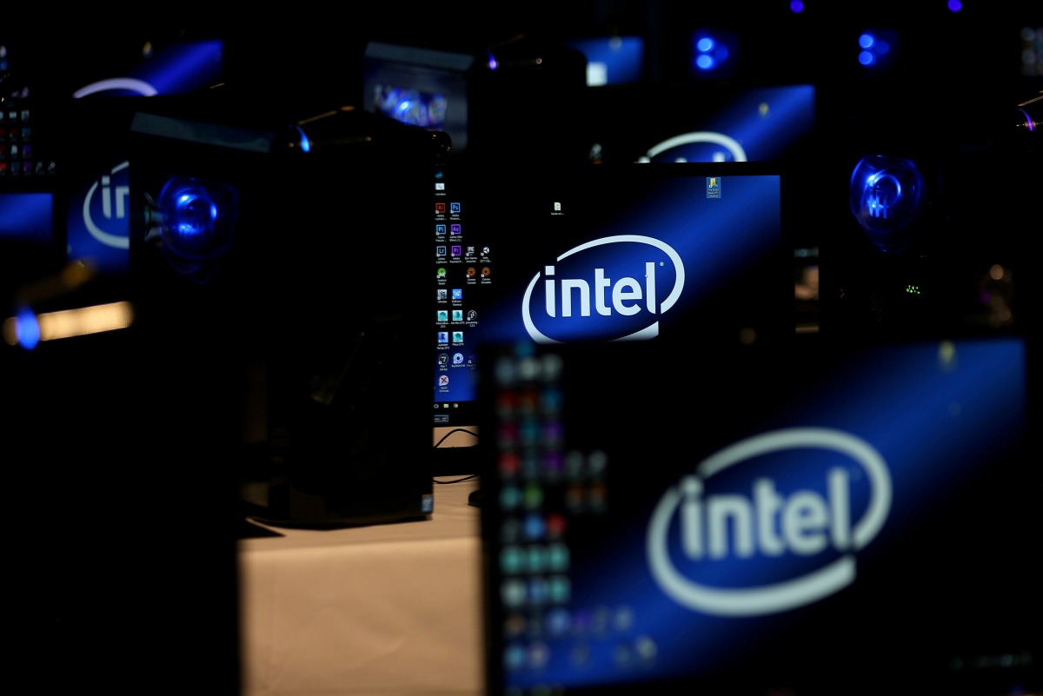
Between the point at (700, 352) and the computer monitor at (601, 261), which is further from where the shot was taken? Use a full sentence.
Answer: Of the two, the computer monitor at (601, 261) and the point at (700, 352), the farther is the computer monitor at (601, 261).
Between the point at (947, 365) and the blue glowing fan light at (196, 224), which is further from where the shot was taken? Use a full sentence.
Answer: Of the two, the blue glowing fan light at (196, 224) and the point at (947, 365), the farther is the blue glowing fan light at (196, 224).
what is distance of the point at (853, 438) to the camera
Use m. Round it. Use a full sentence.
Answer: The camera is separated from the point at (853, 438) by 1.63 m.
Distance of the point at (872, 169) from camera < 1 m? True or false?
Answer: false
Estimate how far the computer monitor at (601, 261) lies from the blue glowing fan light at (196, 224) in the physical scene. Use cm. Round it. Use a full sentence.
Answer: The distance of the blue glowing fan light at (196, 224) from the computer monitor at (601, 261) is about 55 cm.
